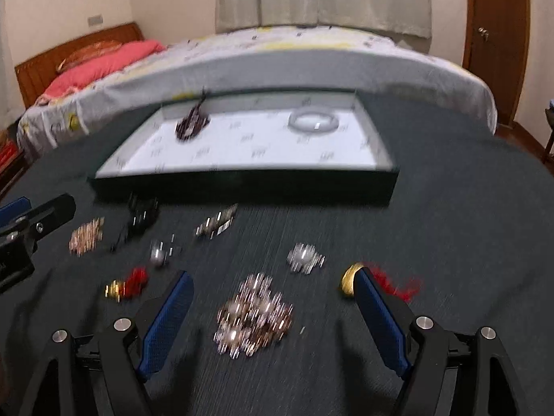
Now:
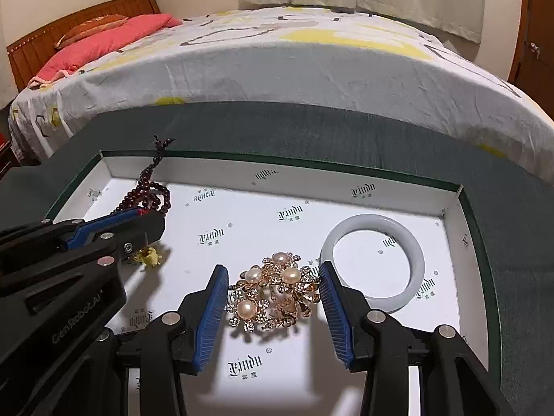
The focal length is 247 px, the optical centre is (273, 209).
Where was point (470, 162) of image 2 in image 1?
[385, 100]
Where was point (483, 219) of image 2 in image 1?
[387, 116]
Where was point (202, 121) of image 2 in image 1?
hidden
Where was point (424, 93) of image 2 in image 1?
[352, 69]
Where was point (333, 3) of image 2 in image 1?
[297, 20]
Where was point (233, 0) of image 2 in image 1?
[210, 25]
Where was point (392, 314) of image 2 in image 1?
[325, 135]
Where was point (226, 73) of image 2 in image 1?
[224, 73]
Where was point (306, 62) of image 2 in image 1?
[275, 61]
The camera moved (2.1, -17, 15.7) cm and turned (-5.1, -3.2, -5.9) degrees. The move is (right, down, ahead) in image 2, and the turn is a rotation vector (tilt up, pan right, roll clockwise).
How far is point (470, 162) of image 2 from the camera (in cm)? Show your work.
In image 1: (385, 100)
Lens distortion: too large to triangulate
Estimated depth: about 23.5 cm
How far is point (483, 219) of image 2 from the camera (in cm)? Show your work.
In image 1: (387, 116)
Lens distortion: too large to triangulate
Estimated depth: about 17.1 cm
